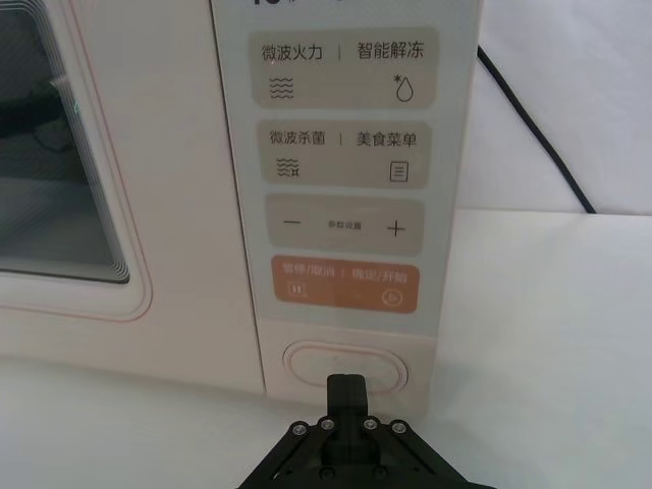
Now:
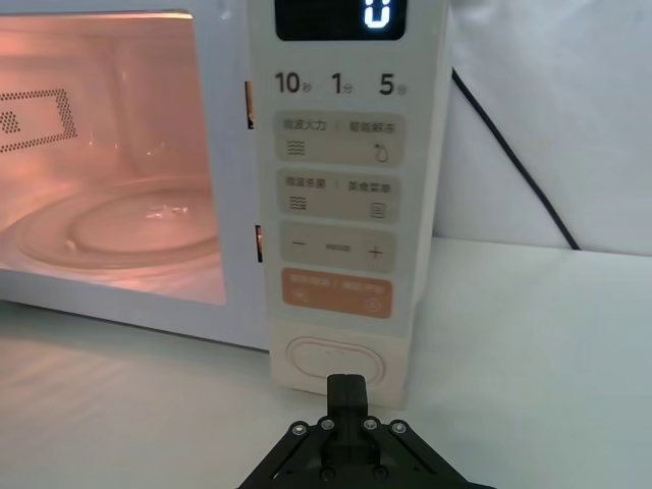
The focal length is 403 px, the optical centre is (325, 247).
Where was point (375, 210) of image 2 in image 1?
[395, 171]
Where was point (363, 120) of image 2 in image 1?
[377, 40]
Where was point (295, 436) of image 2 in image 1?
on the gripper
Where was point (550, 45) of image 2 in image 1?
out of view
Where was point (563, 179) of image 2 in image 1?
[578, 135]
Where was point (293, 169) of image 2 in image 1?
[280, 120]
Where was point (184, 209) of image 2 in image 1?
hidden
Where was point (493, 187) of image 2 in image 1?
[500, 148]
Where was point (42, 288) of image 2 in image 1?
out of view
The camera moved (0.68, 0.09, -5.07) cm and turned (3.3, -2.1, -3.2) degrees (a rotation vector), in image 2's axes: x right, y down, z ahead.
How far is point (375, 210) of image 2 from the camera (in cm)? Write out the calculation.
Match in image 1: (395, 171)
Lens distortion: small
Without the rotation = (395, 171) rotated by (-3.3, 2.1, 3.2) degrees = (413, 199)
Parallax in x = 413 − 375 = 38 px
Pixels from centre = 413 − 325 = 88 px
Depth = (focal length × move right − pixels from centre × move ahead) ÷ parallax = (403 × 0.68 − 88 × (-5.07)) ÷ 38 = (274.04 − (-446.16)) ÷ 38 = 720.2 ÷ 38 = 19.0 cm
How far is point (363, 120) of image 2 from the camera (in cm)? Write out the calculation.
Match in image 1: (377, 40)
Lens distortion: small
Without the rotation = (377, 40) rotated by (-3.3, 2.1, 3.2) degrees = (401, 71)
Parallax in y = 71 − 120 = -49 px
Pixels from centre = 71 − 247 = -176 px
Depth = (focal length × move down − pixels from centre × move ahead) ÷ parallax = (403 × 0.09 − (-176) × (-5.07)) ÷ (-49) = (36.27 − 892.32) ÷ (-49) = -856.05 ÷ (-49) = 17.5 cm
